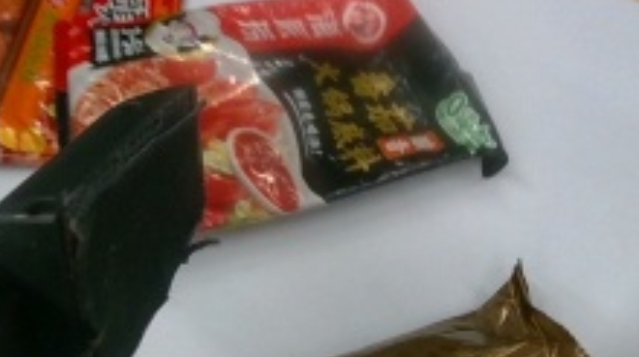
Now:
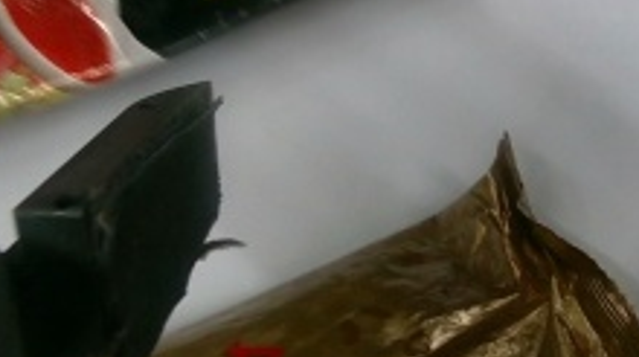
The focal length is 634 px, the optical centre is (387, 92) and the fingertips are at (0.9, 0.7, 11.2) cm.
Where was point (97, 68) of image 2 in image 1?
[289, 203]
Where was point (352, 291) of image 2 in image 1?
[430, 339]
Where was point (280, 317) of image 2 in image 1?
[390, 350]
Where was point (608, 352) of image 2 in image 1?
out of view
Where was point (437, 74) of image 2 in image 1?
[474, 231]
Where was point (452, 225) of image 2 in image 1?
[485, 314]
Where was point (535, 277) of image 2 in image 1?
[536, 339]
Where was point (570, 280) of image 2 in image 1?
[554, 346]
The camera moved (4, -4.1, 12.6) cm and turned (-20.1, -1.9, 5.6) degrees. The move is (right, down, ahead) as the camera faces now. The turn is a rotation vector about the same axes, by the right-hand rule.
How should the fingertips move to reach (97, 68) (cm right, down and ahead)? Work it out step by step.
In image 1: (289, 203)
Lens distortion: small
With the camera's turn undone = (289, 203) rotated by (20.1, 1.9, -5.6) degrees = (311, -13)
Parallax in x = 311 - 97 = 214 px
Pixels from centre = 311 - 387 = -76 px
Depth = (focal length * move right - pixels from centre * move ahead) / parallax = (634 * 4 - (-76) * 12.6) / 214 = (2536 - (-957.6)) / 214 = 3493.6 / 214 = 16.3 cm
Right of the camera = (x - centre x) * depth / focal length = (97 - 387) * 16.3 / 634 = -7.5 cm
Down from the camera = (y - centre y) * depth / focal length = (68 - 92) * 16.3 / 634 = -0.6 cm
Offset = (right, down, depth) - fingertips = (-7.5, -0.6, 16.3) - (0.9, 0.7, 11.2) = (-8.4, -1.3, 5.1) cm
Between the fingers? no
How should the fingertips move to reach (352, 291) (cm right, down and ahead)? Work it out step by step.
In image 1: (430, 339)
Lens distortion: small
With the camera's turn undone = (430, 339) rotated by (20.1, 1.9, -5.6) degrees = (460, 100)
Parallax in y = 100 - 291 = -191 px
Pixels from centre = 100 - 92 = 8 px
Depth = (focal length * move down - pixels from centre * move ahead) / parallax = (634 * (-4.1) - 8 * 12.6) / (-191) = (-2599.4 - 100.8) / (-191) = -2700.2 / (-191) = 14.1 cm
Right of the camera = (x - centre x) * depth / focal length = (352 - 387) * 14.1 / 634 = -0.8 cm
Down from the camera = (y - centre y) * depth / focal length = (291 - 92) * 14.1 / 634 = 4.4 cm
Offset = (right, down, depth) - fingertips = (-0.8, 4.4, 14.1) - (0.9, 0.7, 11.2) = (-1.7, 3.7, 2.9) cm
Between the fingers? no
